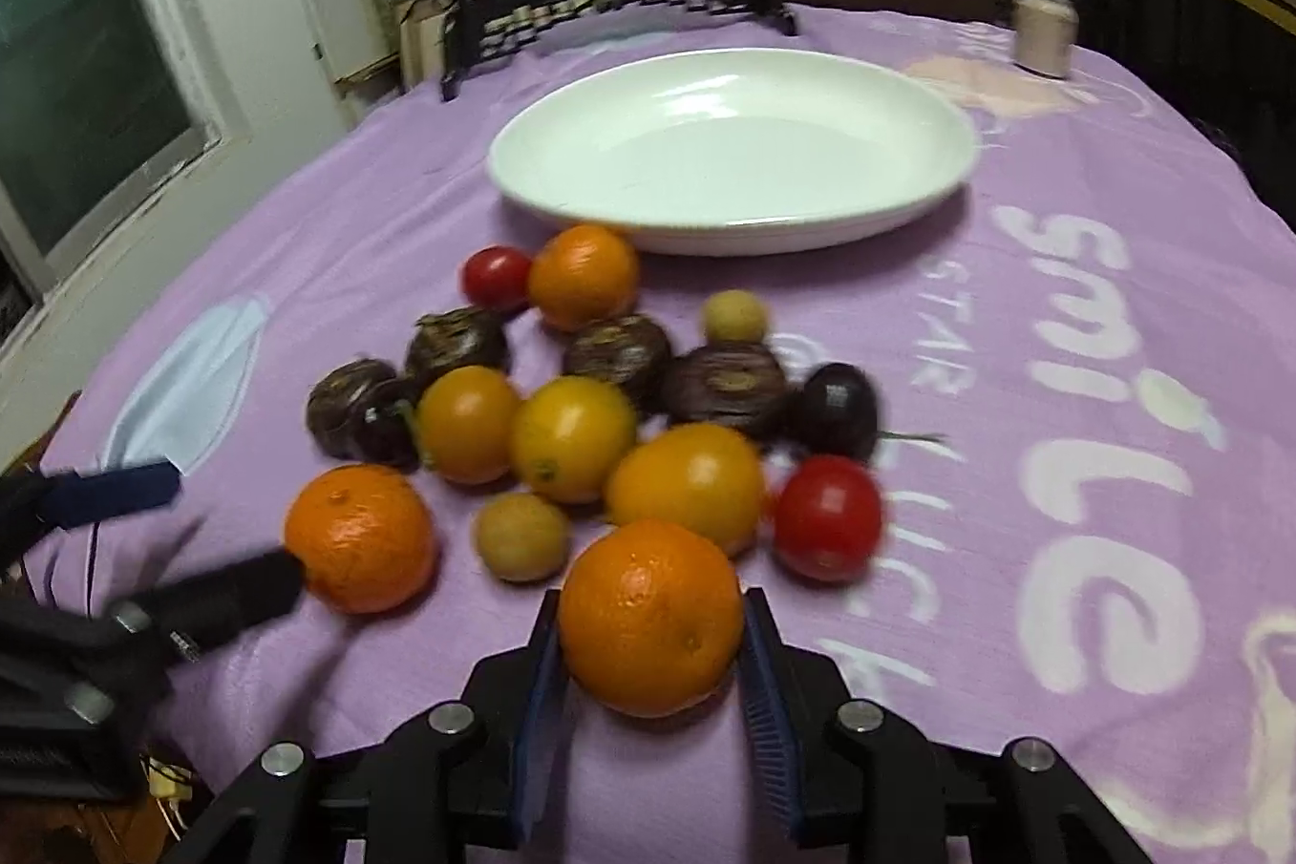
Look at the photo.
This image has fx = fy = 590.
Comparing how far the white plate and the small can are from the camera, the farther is the small can.
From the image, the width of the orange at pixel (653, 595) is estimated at 3.4 cm.
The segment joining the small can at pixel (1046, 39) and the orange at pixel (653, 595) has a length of 62.6 cm.
